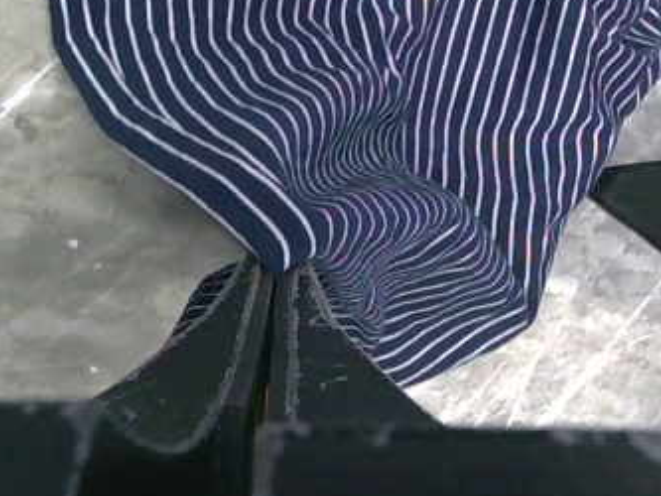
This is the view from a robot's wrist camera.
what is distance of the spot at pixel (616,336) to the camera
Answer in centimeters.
40.1 cm

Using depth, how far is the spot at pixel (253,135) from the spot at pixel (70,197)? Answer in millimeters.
60 mm

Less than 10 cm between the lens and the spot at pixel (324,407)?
yes

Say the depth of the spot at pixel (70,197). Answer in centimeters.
23.4 cm

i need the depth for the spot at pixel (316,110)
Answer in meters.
0.240 m

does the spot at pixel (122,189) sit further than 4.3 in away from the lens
yes

